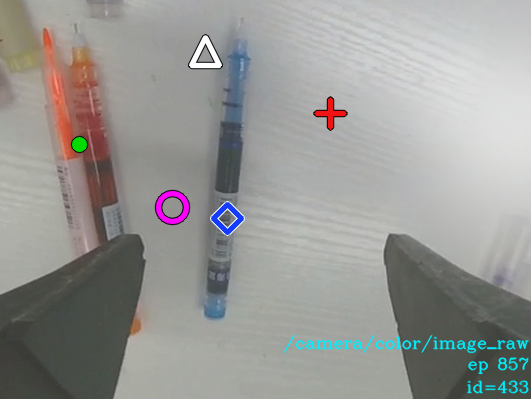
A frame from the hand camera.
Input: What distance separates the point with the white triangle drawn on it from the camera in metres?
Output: Approximately 0.183 m.
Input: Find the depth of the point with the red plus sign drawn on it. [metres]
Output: Approximately 0.200 m.
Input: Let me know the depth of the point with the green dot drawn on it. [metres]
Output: Approximately 0.182 m.
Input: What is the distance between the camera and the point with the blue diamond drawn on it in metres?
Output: Approximately 0.201 m.
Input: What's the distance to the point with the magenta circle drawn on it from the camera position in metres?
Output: Approximately 0.201 m.
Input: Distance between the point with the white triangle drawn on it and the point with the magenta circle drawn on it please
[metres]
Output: Approximately 0.062 m.
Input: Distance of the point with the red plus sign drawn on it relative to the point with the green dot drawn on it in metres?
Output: Approximately 0.097 m.
